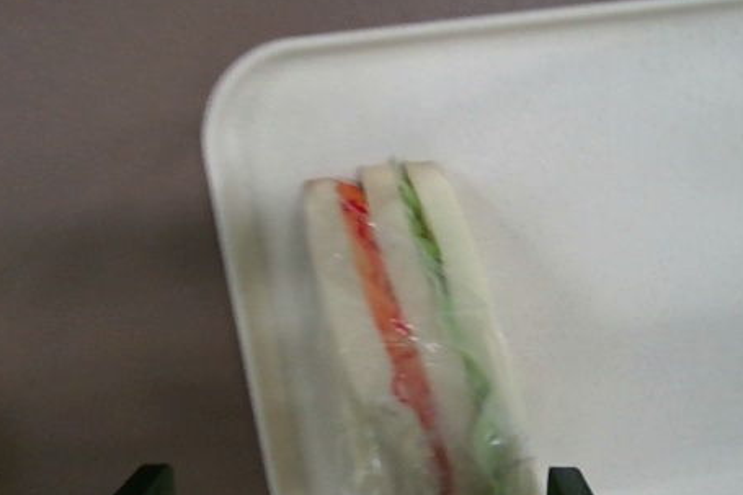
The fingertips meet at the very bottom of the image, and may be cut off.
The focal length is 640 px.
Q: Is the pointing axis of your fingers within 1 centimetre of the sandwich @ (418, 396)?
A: no
